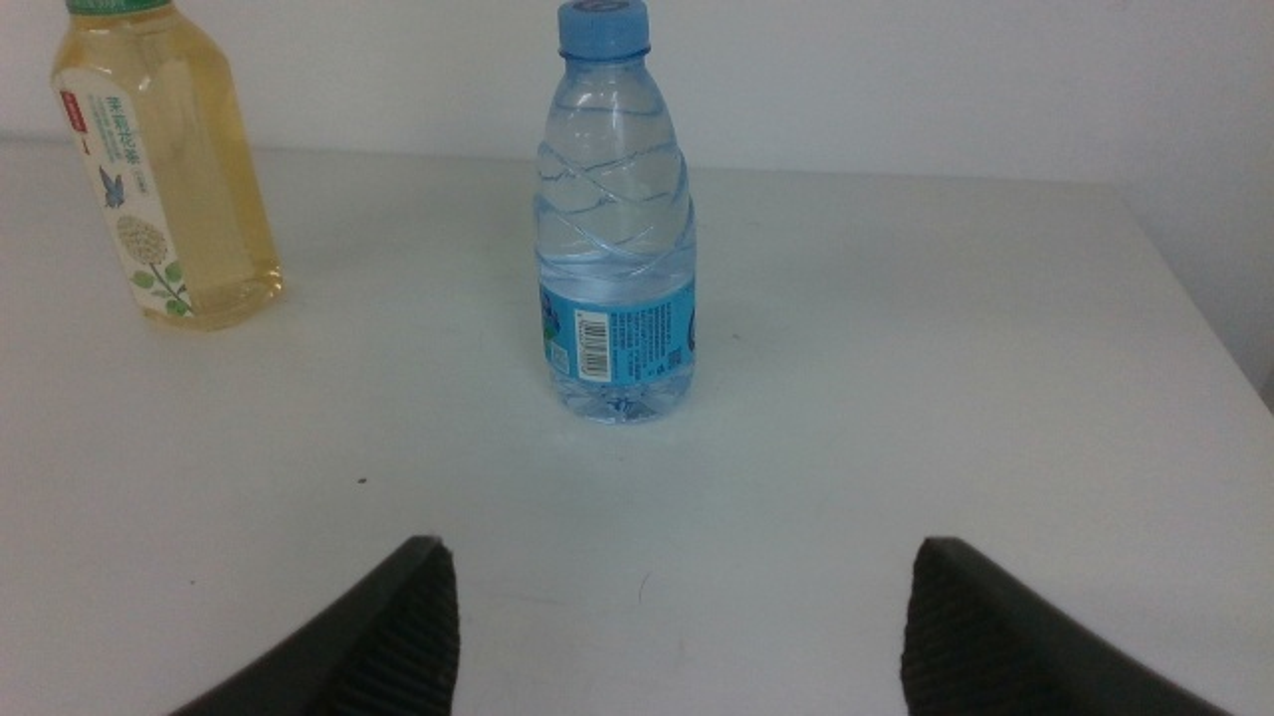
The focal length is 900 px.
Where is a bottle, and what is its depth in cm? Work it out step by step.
Pixel: (612, 197)
Edge pixels: (536, 211), (693, 211)
Span in the image = 693 − 536 = 157 px
True span ≈ 6.1 cm
Depth = focal length × true span ÷ span in the image = 900 × 6.1 ÷ 157 = 35.0 cm
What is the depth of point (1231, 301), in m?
0.644
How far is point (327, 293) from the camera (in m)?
0.497
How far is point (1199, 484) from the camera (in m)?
0.358
